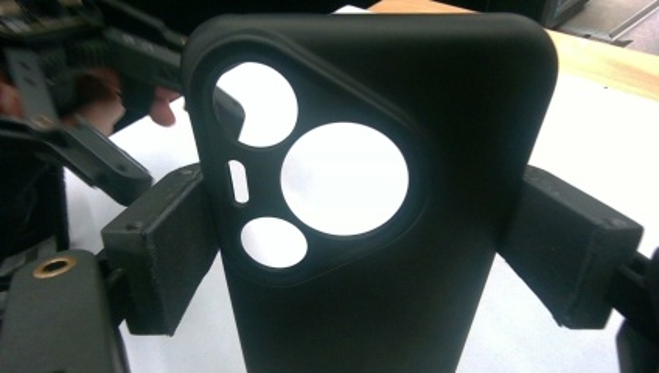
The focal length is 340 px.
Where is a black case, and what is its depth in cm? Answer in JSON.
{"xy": [442, 80], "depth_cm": 7.1}
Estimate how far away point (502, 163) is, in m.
0.08
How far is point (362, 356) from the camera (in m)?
0.10
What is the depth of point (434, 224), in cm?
8.5
